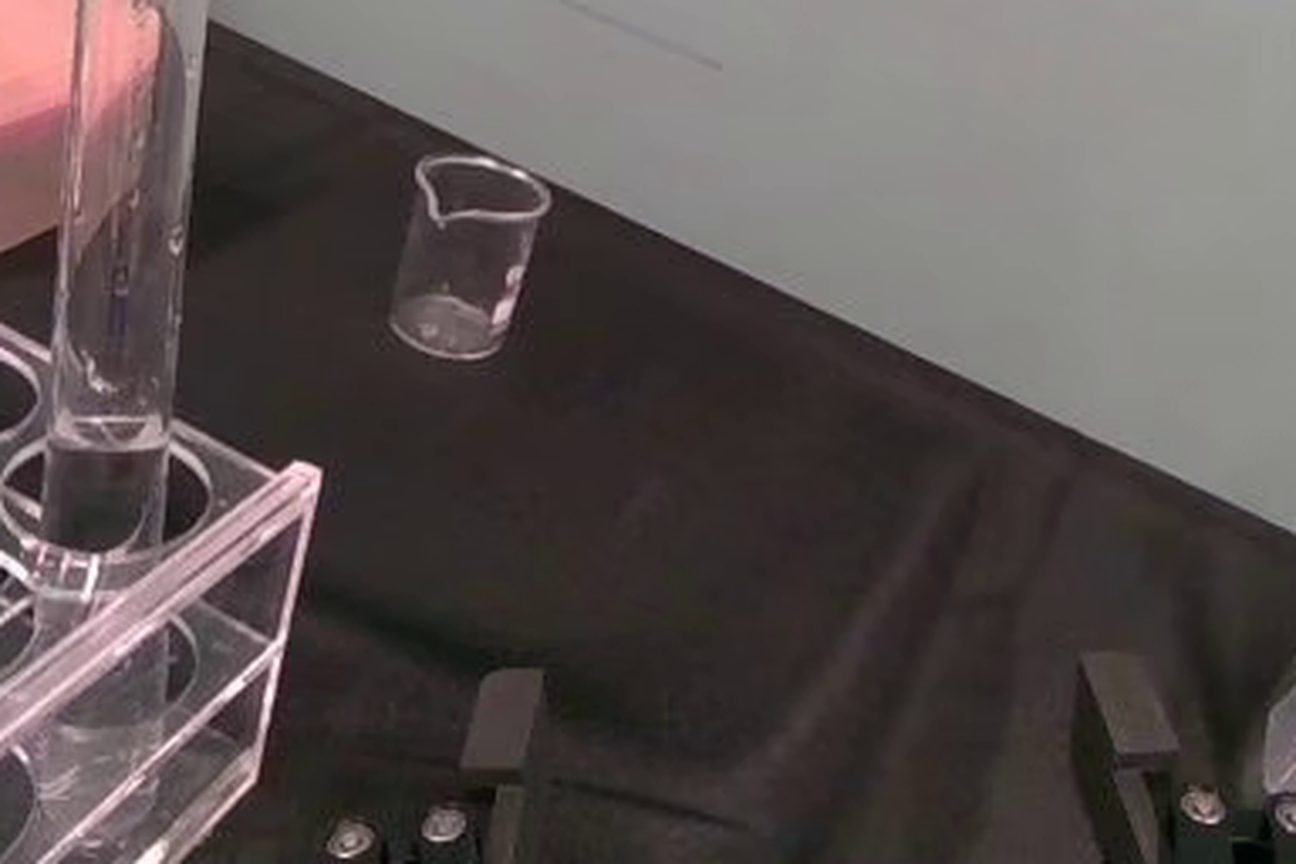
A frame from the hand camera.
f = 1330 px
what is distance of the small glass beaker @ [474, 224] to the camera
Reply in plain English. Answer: Measured from the camera, the small glass beaker @ [474, 224] is 36.7 centimeters away.
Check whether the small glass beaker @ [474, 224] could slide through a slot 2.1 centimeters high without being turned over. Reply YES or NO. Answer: NO.
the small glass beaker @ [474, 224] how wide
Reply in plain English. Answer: The small glass beaker @ [474, 224] measures 3.4 centimeters across.
